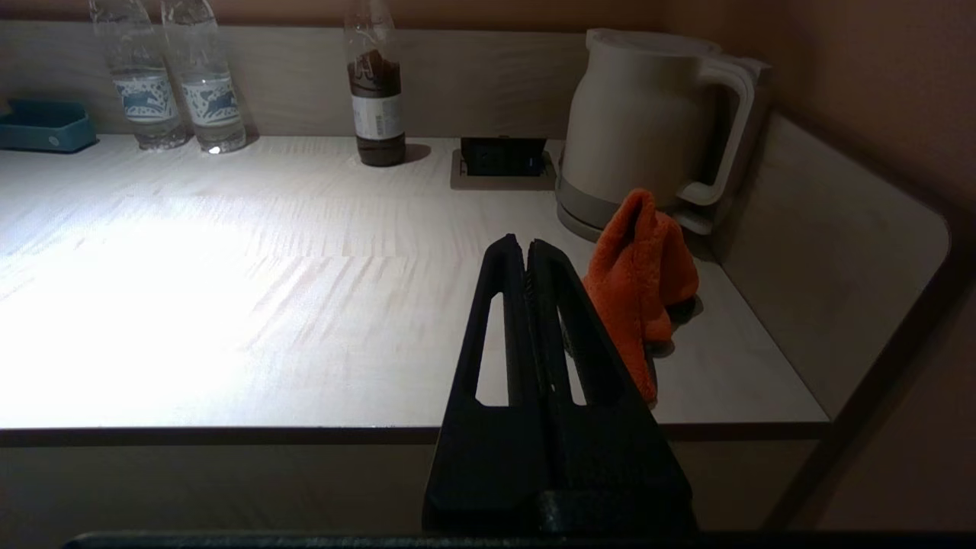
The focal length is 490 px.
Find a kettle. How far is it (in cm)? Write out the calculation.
Location: (642, 111)
Edge pixels: (568, 125), (746, 158)
Size in the image = √((746 - 568)² + (158 - 125)²) = 181 px
True size ≈ 16.9 cm
Depth = focal length × true size / size in the image = 490 × 16.9 / 181 = 45.8 cm
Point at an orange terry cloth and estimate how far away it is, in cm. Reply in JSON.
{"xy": [642, 277], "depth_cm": 36.1}
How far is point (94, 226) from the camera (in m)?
0.517
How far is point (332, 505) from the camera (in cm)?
36.9
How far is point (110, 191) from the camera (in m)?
0.583
